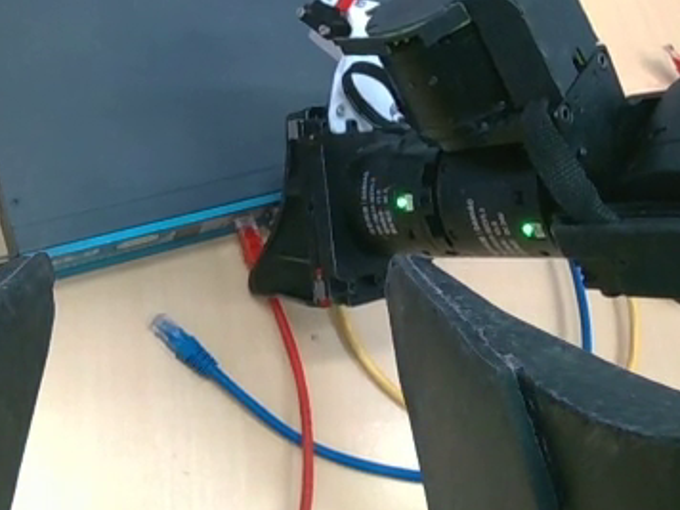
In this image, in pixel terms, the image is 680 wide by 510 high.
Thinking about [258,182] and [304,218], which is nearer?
[304,218]

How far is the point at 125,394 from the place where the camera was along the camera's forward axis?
0.399 meters

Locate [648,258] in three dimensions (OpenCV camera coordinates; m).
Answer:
(0.099, 0.001, 0.255)

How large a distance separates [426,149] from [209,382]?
0.183 meters

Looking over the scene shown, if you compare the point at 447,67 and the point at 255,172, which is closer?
the point at 447,67

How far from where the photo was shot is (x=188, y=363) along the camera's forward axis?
41.4cm

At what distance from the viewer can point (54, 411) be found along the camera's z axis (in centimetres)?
38.2

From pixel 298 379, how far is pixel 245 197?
0.352 feet

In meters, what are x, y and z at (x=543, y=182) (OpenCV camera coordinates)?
(0.073, -0.027, 0.282)

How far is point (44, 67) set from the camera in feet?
1.331

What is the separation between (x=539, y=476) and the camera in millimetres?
82

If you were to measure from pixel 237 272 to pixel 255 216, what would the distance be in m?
0.036

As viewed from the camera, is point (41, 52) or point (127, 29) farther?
point (127, 29)

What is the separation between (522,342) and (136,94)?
36.7 centimetres

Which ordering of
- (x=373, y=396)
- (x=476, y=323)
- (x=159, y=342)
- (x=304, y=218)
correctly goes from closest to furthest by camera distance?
(x=476, y=323) → (x=304, y=218) → (x=159, y=342) → (x=373, y=396)

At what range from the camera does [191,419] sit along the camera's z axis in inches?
16.03

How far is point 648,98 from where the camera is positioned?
0.944 feet

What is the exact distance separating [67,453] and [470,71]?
0.272 metres

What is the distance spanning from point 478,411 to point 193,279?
0.353 meters

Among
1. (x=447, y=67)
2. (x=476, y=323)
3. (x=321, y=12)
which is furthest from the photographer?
(x=321, y=12)

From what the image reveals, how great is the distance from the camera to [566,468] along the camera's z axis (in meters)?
0.075

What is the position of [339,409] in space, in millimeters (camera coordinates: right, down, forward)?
(-2, 88, 441)

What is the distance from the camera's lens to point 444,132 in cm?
28.7
